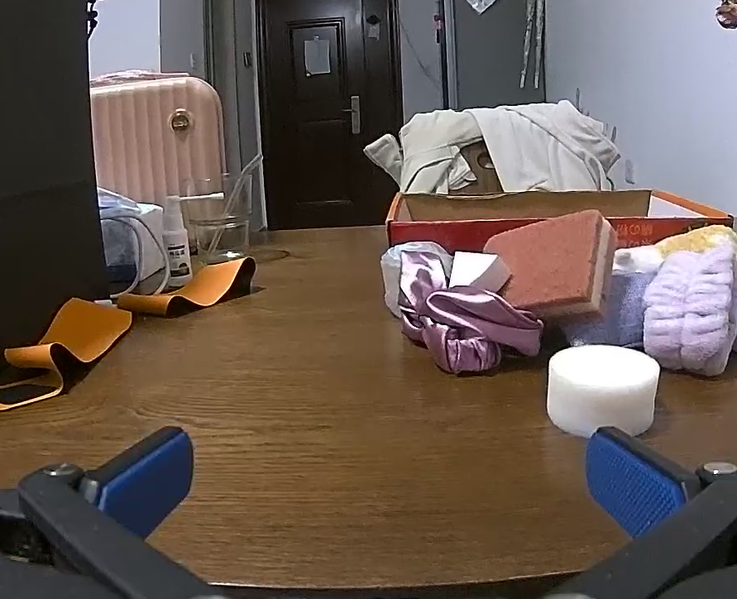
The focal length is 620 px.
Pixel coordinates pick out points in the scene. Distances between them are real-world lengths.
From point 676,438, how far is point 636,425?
0.075 feet

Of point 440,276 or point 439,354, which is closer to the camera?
point 439,354

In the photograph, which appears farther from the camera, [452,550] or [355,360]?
[355,360]

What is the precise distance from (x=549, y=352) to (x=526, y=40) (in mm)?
3163

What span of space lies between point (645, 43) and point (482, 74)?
145.3 centimetres

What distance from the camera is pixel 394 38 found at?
186.82 inches

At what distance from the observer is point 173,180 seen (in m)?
0.765

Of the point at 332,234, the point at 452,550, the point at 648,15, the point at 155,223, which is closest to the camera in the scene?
the point at 452,550

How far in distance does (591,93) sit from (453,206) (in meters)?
2.058

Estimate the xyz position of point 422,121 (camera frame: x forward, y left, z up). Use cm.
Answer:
(144.9, -12.8, 43.0)

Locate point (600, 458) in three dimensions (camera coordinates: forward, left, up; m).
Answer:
(0.132, -0.053, -0.037)

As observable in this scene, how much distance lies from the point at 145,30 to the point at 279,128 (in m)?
2.314

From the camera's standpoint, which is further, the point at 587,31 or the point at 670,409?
the point at 587,31

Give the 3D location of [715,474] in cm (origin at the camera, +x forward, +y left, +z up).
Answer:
(9.2, -6.0, -3.1)

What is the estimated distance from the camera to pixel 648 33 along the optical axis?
5.841ft

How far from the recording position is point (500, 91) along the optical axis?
3.217 metres

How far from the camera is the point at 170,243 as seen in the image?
24.82 inches

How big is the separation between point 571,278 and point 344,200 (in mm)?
4817

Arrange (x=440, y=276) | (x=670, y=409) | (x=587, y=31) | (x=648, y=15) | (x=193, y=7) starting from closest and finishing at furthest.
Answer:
(x=670, y=409)
(x=440, y=276)
(x=648, y=15)
(x=587, y=31)
(x=193, y=7)

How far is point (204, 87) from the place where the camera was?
0.751 m

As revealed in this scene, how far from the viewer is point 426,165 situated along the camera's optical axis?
143.0 centimetres

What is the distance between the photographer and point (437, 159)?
1429 millimetres

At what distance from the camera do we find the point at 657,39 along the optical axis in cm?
172.1
